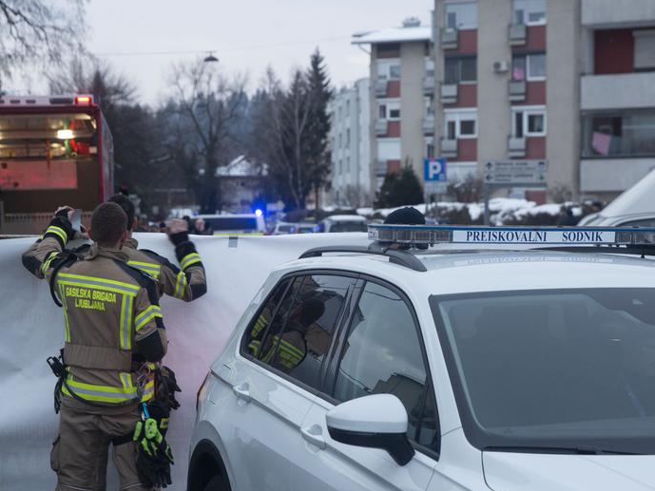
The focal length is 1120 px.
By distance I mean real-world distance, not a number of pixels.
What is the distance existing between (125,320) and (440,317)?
8.27ft

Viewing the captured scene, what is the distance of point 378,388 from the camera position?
3771 millimetres

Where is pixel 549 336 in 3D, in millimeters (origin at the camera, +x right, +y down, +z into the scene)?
(722, 296, 3608)

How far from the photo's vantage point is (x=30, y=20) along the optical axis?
2481cm

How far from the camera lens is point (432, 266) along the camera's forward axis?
3.99 metres

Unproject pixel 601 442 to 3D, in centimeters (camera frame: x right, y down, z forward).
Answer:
(77, 55, 311)

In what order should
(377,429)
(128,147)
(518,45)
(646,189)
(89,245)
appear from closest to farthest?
(377,429) → (89,245) → (646,189) → (518,45) → (128,147)

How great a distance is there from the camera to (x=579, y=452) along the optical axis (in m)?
3.04

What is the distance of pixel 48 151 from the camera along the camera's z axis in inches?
590

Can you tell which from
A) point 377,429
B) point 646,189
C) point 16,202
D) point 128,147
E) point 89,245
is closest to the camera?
point 377,429

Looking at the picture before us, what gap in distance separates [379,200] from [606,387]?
5954cm

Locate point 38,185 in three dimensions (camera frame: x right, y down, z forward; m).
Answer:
(-3.81, -0.79, 14.86)

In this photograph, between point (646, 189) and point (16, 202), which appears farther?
point (16, 202)

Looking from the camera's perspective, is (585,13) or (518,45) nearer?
(585,13)

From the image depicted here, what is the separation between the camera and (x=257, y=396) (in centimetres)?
464

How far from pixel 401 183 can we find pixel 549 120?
10467mm

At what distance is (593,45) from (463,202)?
38.4ft

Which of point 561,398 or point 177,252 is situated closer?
point 561,398

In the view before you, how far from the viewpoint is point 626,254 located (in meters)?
4.69

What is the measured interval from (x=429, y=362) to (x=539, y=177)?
20235mm

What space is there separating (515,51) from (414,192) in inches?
358

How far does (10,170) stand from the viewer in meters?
14.7

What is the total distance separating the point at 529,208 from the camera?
37474 mm
